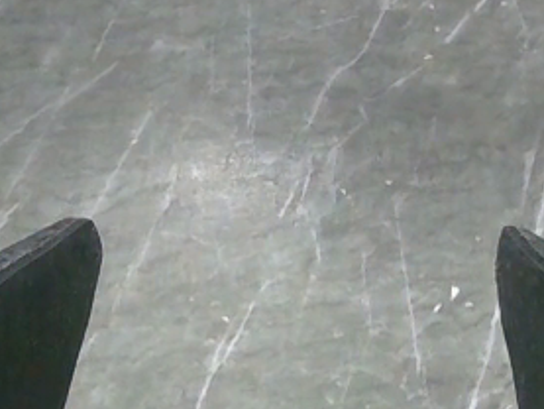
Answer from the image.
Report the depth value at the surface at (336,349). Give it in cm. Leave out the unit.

41.9

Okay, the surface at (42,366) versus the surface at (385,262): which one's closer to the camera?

surface at (42,366)

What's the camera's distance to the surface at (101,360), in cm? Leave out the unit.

42.6

